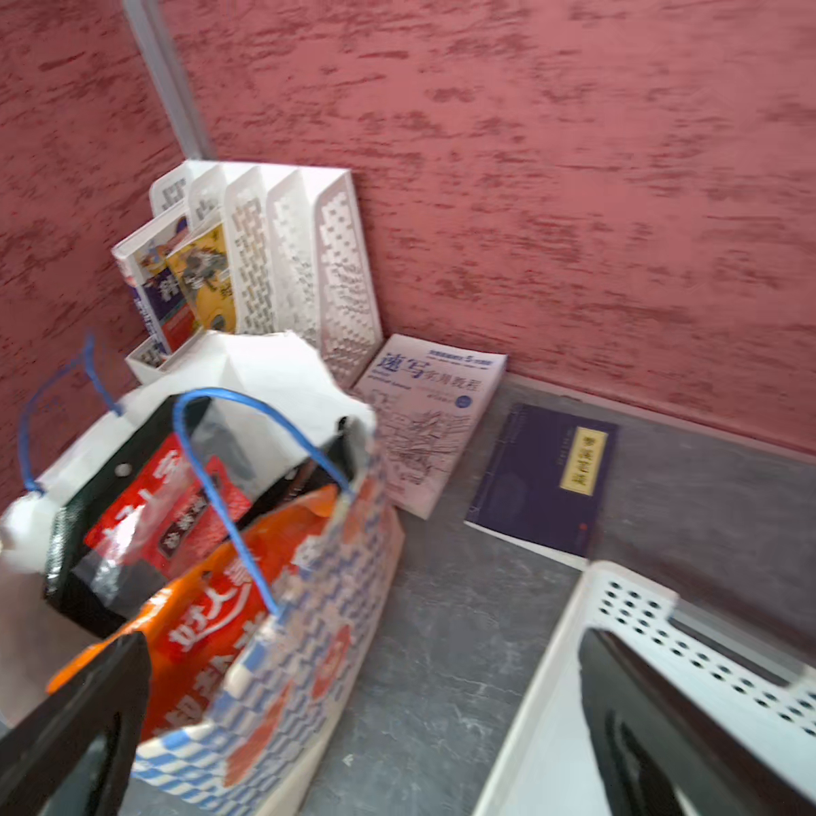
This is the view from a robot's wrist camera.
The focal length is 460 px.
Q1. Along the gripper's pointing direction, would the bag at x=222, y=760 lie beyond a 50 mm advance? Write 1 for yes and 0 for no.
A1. 1

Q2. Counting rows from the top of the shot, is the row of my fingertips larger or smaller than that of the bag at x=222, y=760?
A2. smaller

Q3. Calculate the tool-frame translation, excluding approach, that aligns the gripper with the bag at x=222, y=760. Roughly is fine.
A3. 71 mm to the left, 175 mm down

